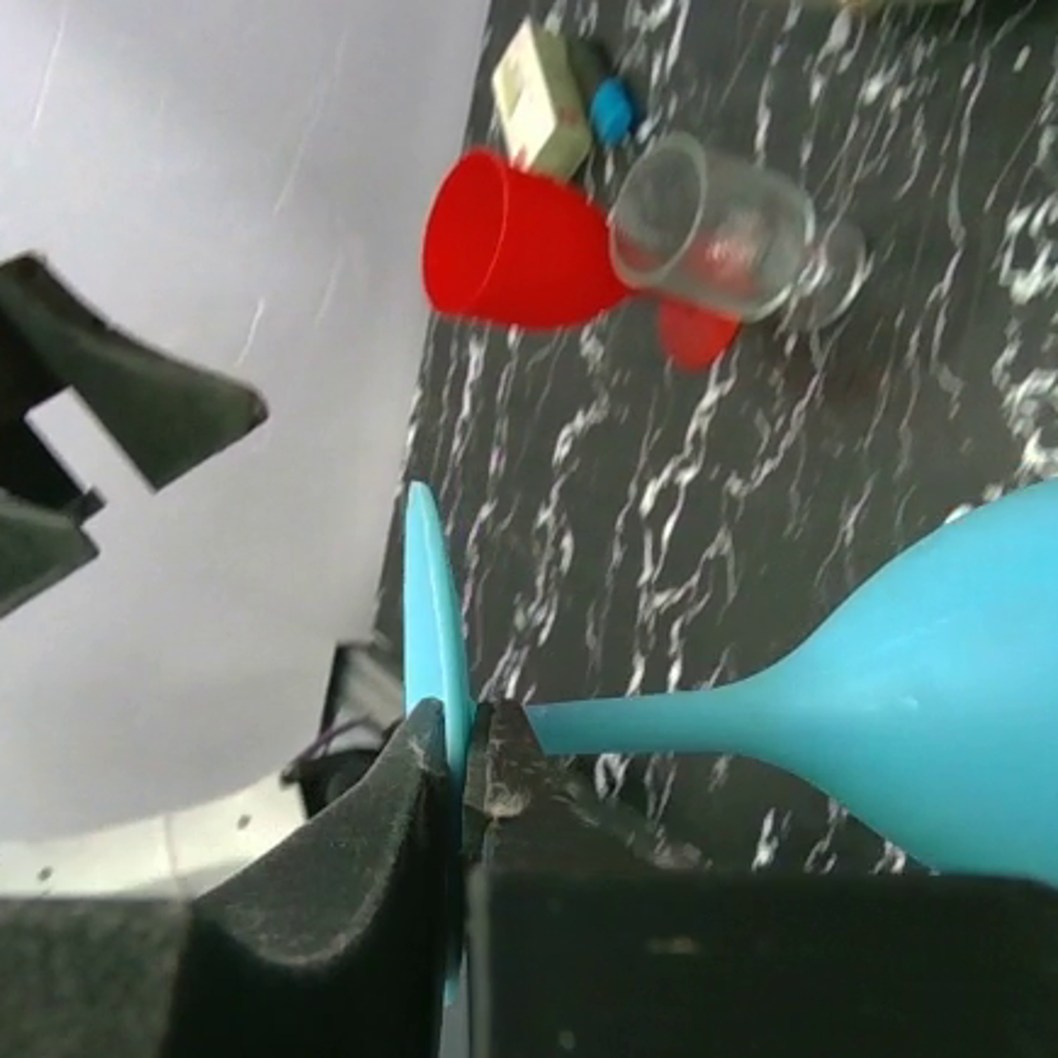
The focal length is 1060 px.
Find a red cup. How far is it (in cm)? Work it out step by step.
Pixel: (521, 244)
Edge pixels: (511, 324), (548, 175)
Size in the image = √((548 - 511)² + (324 - 175)²) = 154 px
Real size ≈ 7.3 cm
Distance = focal length × real size / size in the image = 1060 × 7.3 / 154 = 50.2 cm
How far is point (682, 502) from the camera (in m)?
0.622
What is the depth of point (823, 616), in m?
0.525
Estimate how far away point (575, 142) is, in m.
0.729
